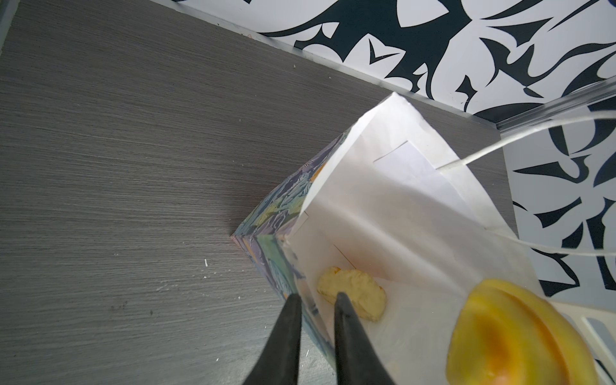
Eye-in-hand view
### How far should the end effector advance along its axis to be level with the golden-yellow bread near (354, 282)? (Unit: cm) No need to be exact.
Estimated 12 cm.

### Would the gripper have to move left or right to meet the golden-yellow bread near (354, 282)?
Right for the golden-yellow bread near (354, 282).

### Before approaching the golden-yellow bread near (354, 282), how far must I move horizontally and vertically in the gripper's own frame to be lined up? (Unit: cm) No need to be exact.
It's 5 cm to the right and 12 cm down in the gripper's frame.

